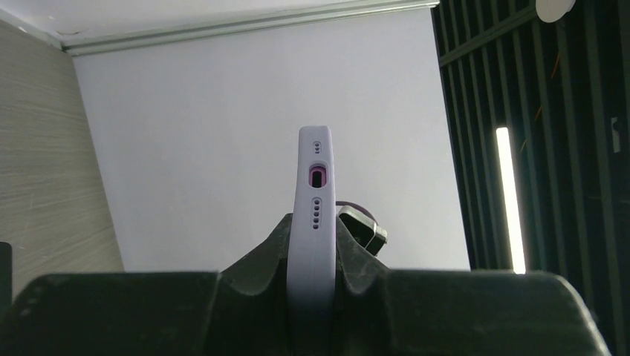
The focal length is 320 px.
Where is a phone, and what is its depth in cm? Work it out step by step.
Location: (311, 259)
Opposite edges: (289, 239), (335, 241)
Apparent size = √((335 - 289)² + (241 - 239)²) = 46 px
True size ≈ 1.3 cm
Distance from the camera = focal length · true size / apparent size = 320 · 1.3 / 46 = 9.0 cm
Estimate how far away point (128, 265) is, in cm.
80.5
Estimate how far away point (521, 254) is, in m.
2.363
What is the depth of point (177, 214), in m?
0.831
